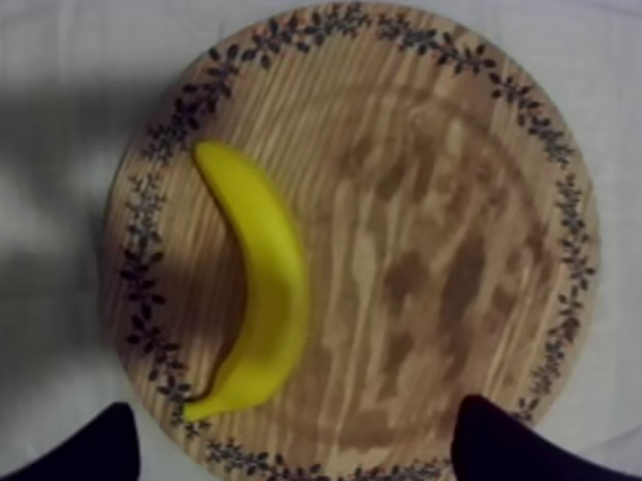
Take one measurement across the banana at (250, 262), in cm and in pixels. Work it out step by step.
Real size: about 15.2 cm
Opposite edges: (245, 407), (254, 163)
Apparent size = sqrt((254 - 245)^2 + (407 - 163)^2) = 244 px
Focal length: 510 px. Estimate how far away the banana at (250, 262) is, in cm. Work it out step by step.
Depth = focal length * real size / apparent size = 510 * 15.2 / 244 = 31.8 cm
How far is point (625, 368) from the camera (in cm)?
39.3
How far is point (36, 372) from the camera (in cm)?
30.5
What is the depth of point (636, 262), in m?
0.384
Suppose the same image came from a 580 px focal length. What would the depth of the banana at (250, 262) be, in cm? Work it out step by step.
Depth = focal length * real size / apparent size = 580 * 15.2 / 244 = 36.1 cm
